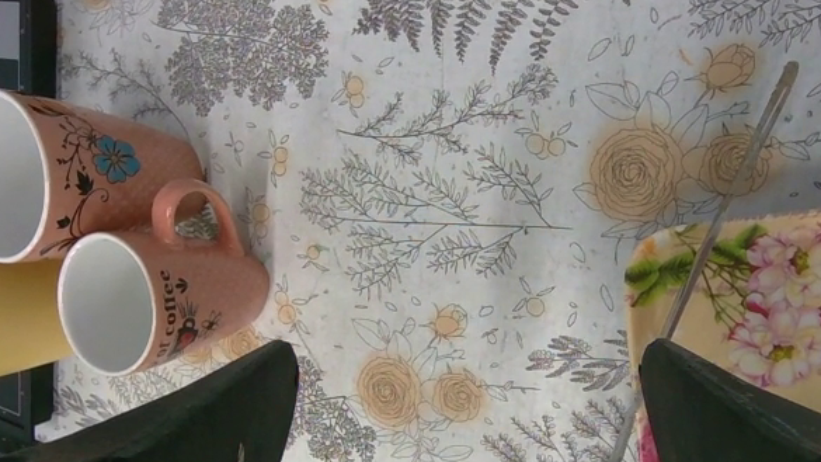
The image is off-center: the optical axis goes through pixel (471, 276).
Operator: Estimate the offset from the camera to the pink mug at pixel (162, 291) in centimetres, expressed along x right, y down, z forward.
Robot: -14.2, 0.7, 27.8
